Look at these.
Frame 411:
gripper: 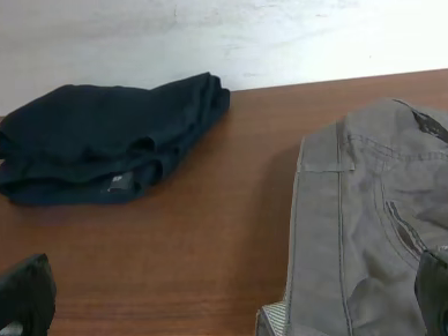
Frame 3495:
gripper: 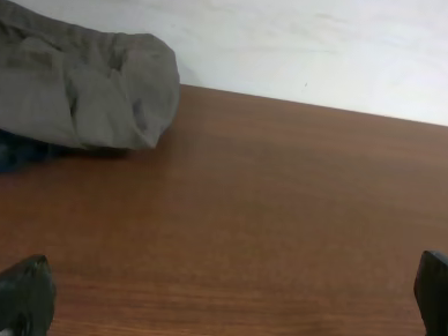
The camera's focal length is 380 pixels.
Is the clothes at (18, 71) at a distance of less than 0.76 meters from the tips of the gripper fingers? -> yes
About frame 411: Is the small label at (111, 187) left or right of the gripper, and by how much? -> I'd say 0.140 meters left.
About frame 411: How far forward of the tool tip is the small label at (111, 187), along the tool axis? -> Approx. 0.277 meters.
